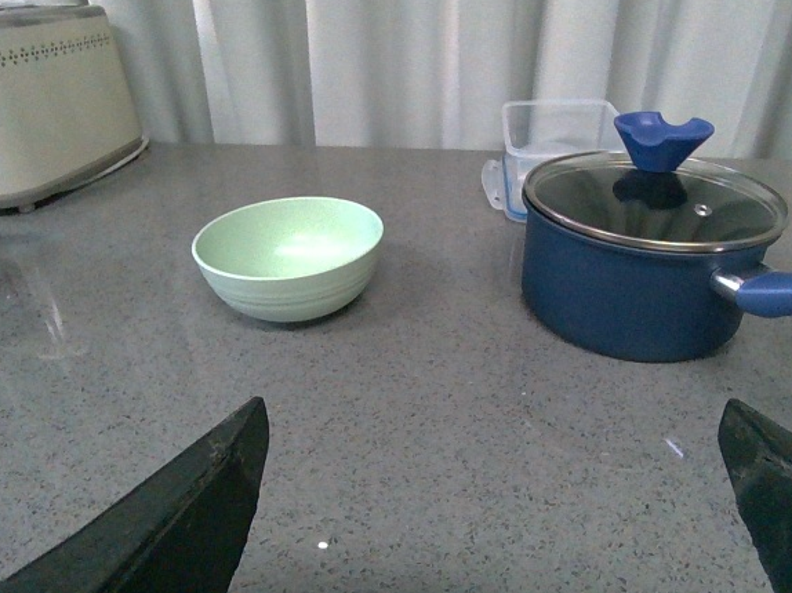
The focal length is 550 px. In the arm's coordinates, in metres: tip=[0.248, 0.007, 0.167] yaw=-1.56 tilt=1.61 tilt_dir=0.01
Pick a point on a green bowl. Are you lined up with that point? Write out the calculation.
Green bowl: at (286, 258)
Spot straight below the gripper: below the image
Gap right in the image: about -0.137 m
Gap up in the image: about 0.335 m
Image right, in the arm's axes = (cos(yaw), sin(yaw)) = (cos(-1.56), sin(-1.56)) = (0.011, -1.000)
Image up, in the arm's axes = (-sin(yaw), cos(yaw)) = (1.000, 0.011)
Move = gap right * image right + gap up * image up = -0.137 * (0.011, -1.000) + 0.335 * (1.000, 0.011) = (0.333, 0.141) m
Goal = tip + move = (0.248, 0.007) + (0.333, 0.141) = (0.581, 0.148) m
Distance to move = sqrt(0.333^2 + 0.141^2) = 0.362 m
Lined up (within 0.02 m)? 0.362 >= 0.02, so no
